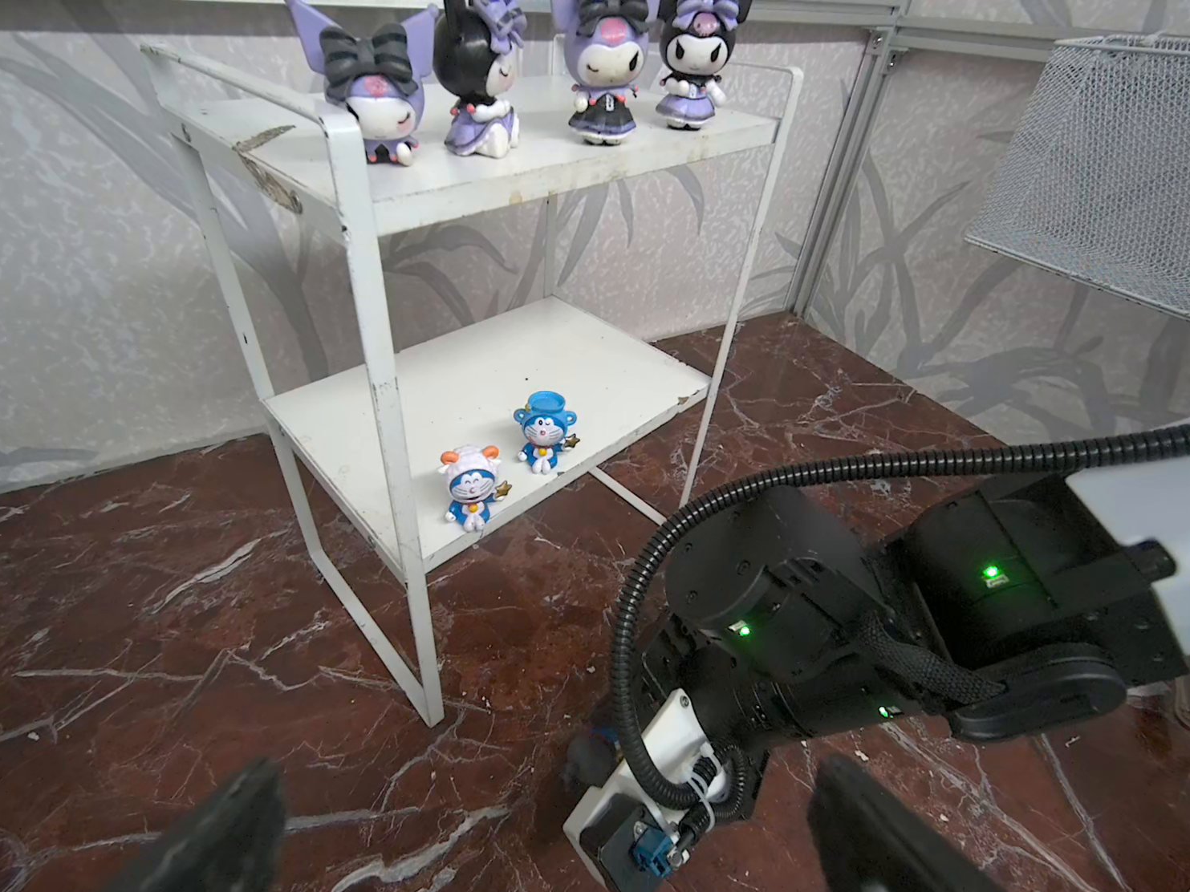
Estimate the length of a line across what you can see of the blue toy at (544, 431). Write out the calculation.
Real size ≈ 3.6 cm
Edges: (521, 408), (562, 449)
Size in pixels = √((562 − 521)² + (449 − 408)²) = 58 px
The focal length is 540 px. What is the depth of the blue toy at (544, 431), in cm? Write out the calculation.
Depth = focal length × real size ÷ size in pixels = 540 × 3.6 ÷ 58 = 33.5 cm
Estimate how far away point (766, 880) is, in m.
0.339
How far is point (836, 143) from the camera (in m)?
0.833
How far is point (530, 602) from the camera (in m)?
0.481
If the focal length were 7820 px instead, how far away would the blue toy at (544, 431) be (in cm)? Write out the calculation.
Depth = focal length × real size ÷ size in pixels = 7820 × 3.6 ÷ 58 = 485.4 cm
